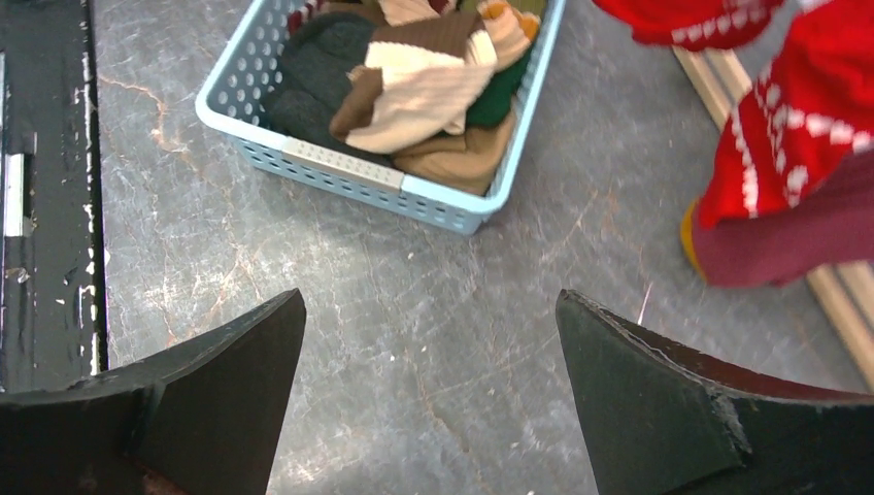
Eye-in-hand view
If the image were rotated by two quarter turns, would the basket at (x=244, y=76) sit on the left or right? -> right
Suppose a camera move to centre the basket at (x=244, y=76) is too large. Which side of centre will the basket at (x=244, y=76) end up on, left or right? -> right
